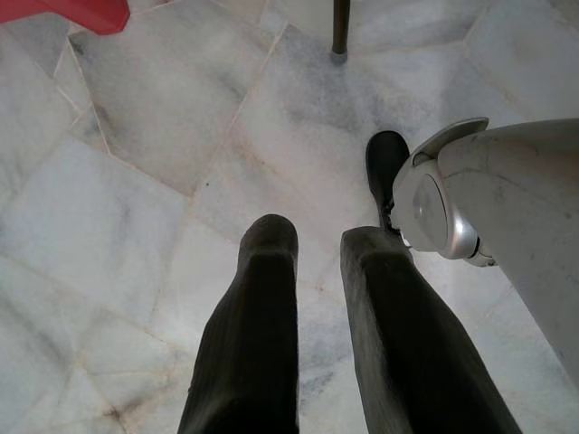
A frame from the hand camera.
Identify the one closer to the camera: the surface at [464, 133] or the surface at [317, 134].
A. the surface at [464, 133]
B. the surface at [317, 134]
A. the surface at [464, 133]
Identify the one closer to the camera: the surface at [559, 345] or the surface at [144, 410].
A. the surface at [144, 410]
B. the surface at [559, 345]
B. the surface at [559, 345]
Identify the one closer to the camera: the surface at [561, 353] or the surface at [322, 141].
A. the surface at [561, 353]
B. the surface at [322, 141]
A. the surface at [561, 353]
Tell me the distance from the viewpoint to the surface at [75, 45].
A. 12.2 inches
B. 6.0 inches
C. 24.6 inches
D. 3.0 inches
C. 24.6 inches
